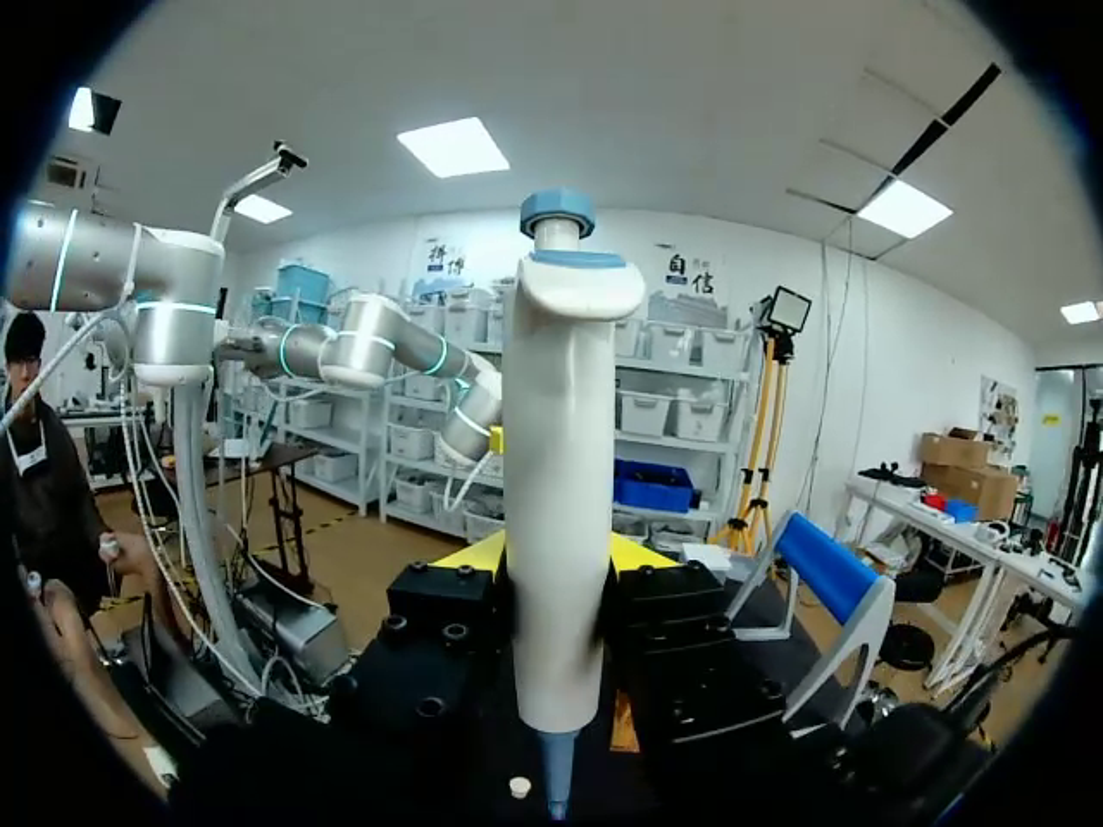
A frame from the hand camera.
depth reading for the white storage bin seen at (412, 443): 2.328 m
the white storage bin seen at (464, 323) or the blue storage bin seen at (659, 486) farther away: The white storage bin
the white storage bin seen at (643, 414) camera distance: 1.965 m
